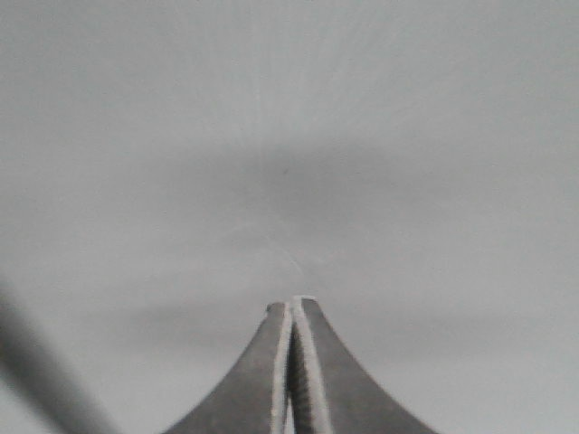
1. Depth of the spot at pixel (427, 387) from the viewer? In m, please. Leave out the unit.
0.242
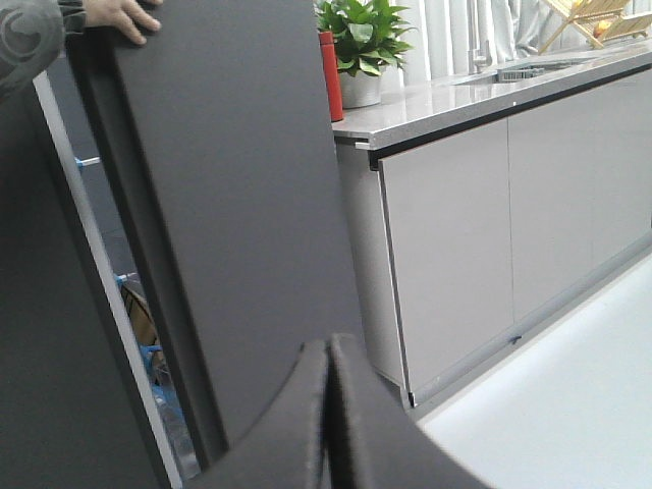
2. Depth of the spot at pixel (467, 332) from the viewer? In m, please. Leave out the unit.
1.561
